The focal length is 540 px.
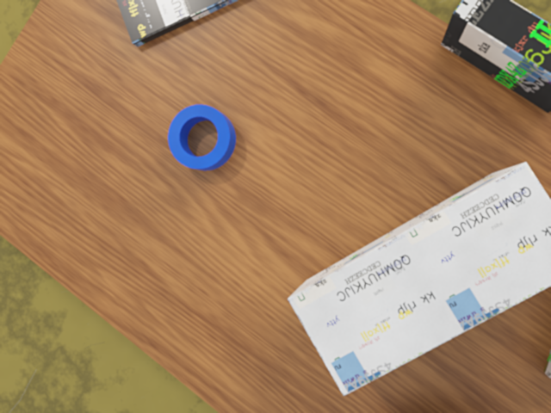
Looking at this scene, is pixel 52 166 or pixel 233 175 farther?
pixel 52 166

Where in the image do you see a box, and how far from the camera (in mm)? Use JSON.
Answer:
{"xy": [430, 278], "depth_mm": 324}

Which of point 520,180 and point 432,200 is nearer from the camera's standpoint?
point 520,180

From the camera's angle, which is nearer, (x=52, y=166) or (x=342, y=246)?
(x=342, y=246)

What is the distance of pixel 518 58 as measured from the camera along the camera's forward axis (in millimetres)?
346

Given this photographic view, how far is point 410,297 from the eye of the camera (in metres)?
0.326

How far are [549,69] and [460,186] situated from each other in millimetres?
106

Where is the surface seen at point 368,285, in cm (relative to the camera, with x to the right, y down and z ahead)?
(5.6, 4.8, 33.1)

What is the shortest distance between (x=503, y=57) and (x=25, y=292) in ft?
1.406

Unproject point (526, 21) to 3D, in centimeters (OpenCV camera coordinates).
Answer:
(15.7, -11.6, 34.1)

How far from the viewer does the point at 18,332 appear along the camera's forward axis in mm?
482

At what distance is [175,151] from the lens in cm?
43.4

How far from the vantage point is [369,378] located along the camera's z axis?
330 mm

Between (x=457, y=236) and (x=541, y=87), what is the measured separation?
0.420 ft

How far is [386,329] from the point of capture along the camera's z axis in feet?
1.078

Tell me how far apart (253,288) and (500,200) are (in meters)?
0.206

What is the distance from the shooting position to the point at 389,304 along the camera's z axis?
1.077 ft

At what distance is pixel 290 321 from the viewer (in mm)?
435
